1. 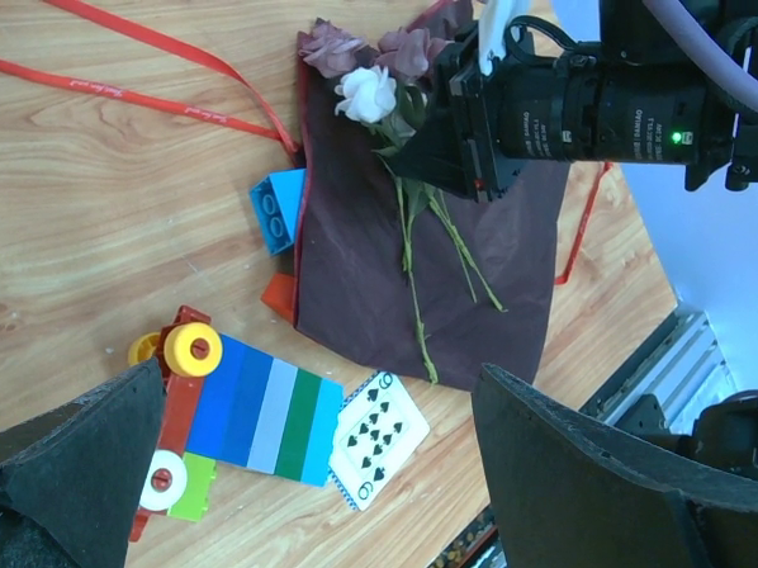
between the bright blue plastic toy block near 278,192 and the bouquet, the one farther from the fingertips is the bouquet.
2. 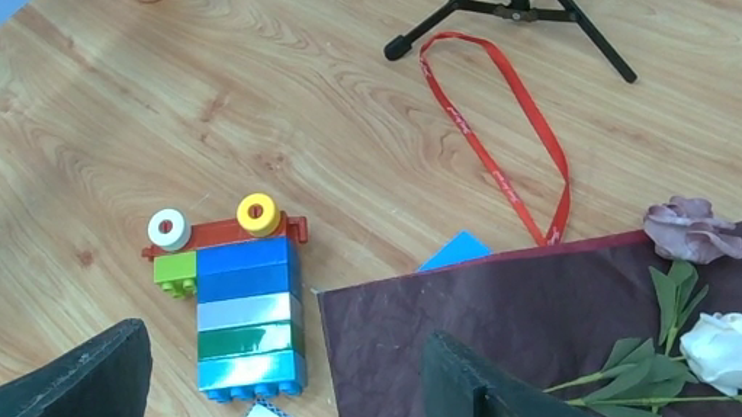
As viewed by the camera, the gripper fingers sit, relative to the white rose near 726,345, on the left.
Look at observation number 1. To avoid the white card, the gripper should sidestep left.
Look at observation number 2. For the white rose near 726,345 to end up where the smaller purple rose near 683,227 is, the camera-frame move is 1 millimeter to the left, 64 millimeters up and 36 millimeters forward.
